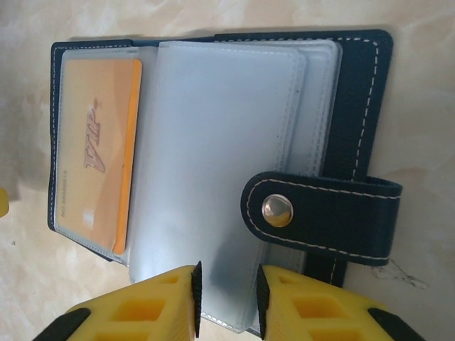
the orange card located at (95,153) side relative to gripper (left/right): Left.
